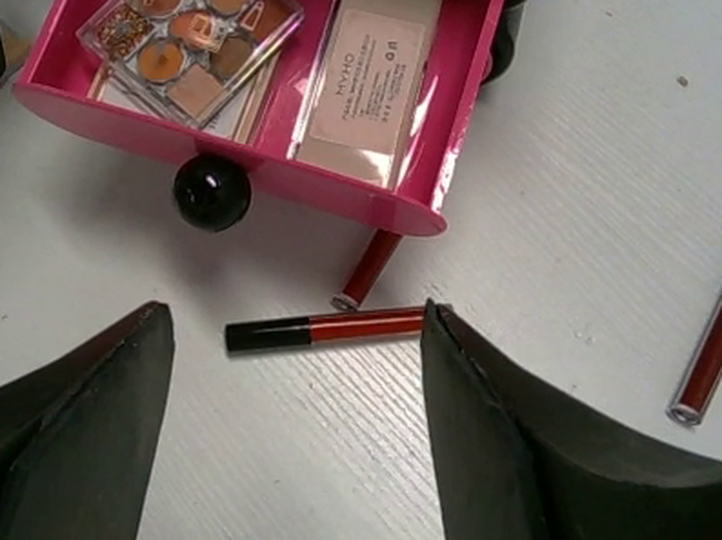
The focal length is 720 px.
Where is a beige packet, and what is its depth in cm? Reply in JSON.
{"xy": [368, 68], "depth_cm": 29.5}
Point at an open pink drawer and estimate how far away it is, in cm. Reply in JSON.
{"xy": [235, 168], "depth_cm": 26.9}
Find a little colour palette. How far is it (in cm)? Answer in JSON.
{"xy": [190, 22], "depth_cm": 29.6}
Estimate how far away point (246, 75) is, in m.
0.29
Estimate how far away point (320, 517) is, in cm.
30.1
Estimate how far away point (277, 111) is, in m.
0.30
